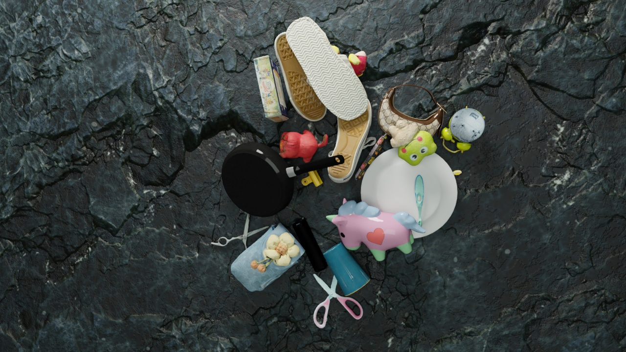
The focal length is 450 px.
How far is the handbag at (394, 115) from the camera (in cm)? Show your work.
Opposite edges: (377, 112), (445, 112)
Real size across the view: about 16.9 cm
Size in pixels = 445 - 377 = 68 px
Depth = focal length * real size / size in pixels = 450 * 16.9 / 68 = 111.8 cm
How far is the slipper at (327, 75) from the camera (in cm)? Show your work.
Opposite edges: (296, 19), (355, 118)
Real size across the view: about 28.0 cm
Size in pixels = sqrt((355 - 296)^2 + (118 - 19)^2) = 115 px
Depth = focal length * real size / size in pixels = 450 * 28.0 / 115 = 109.6 cm
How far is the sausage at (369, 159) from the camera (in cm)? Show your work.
Opposite edges: (386, 134), (357, 180)
Real size across the view: about 13.9 cm
Size in pixels = sqrt((386 - 357)^2 + (180 - 134)^2) = 54 px
Depth = focal length * real size / size in pixels = 450 * 13.9 / 54 = 115.8 cm
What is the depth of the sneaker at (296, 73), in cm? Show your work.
Opposite edges: (275, 38), (319, 120)
Real size across the view: about 23.8 cm
Size in pixels = sqrt((319 - 275)^2 + (120 - 38)^2) = 93 px
Depth = focal length * real size / size in pixels = 450 * 23.8 / 93 = 115.2 cm
